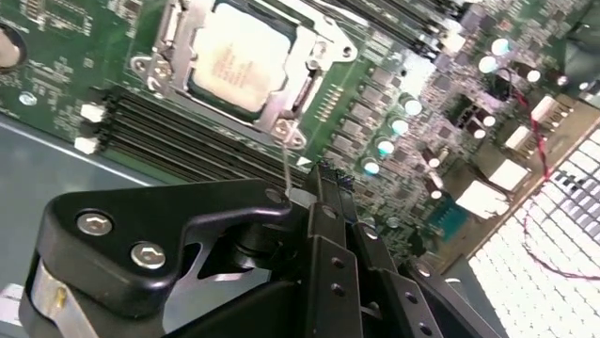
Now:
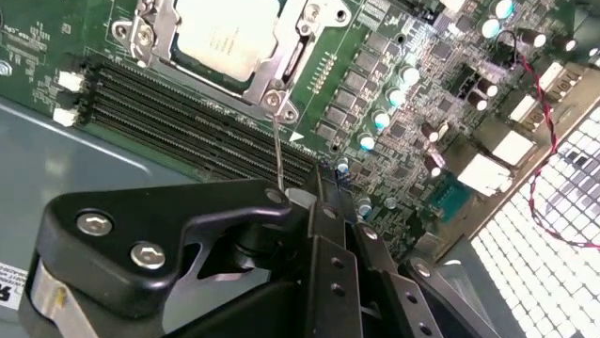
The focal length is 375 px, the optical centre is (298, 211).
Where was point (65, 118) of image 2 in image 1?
[86, 146]
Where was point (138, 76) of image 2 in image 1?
[155, 106]
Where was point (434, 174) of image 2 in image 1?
[434, 196]
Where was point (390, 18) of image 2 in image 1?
[393, 53]
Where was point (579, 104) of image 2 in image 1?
[571, 136]
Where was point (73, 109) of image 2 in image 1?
[94, 138]
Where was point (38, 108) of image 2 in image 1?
[59, 135]
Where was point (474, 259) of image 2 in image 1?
[472, 278]
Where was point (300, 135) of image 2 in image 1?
[307, 159]
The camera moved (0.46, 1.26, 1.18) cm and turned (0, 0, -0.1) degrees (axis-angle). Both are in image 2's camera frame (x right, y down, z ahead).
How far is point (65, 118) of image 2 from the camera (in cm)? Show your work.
Match in image 1: (86, 146)
Lens distortion: small
Corrected for the turn = (86, 146) rotated by (0, 0, 0.1) degrees = (86, 146)
Disparity in y = 146 - 118 = 28 px
Pixels from centre = 146 - 211 = -65 px
Depth = (focal length · move down - pixels from centre · move ahead) / disparity = (375 · 1.26 - (-65) · 1.18) / 28 = (472.5 - (-76.7)) / 28 = 549.2 / 28 = 19.6 cm
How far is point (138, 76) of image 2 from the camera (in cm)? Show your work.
Match in image 1: (155, 106)
Lens distortion: small
Corrected for the turn = (155, 106) rotated by (0, 0, 0.1) degrees = (155, 106)
Disparity in y = 106 - 76 = 30 px
Pixels from centre = 106 - 211 = -105 px
Depth = (focal length · move down - pixels from centre · move ahead) / disparity = (375 · 1.26 - (-105) · 1.18) / 30 = (472.5 - (-123.9)) / 30 = 596.4 / 30 = 19.9 cm
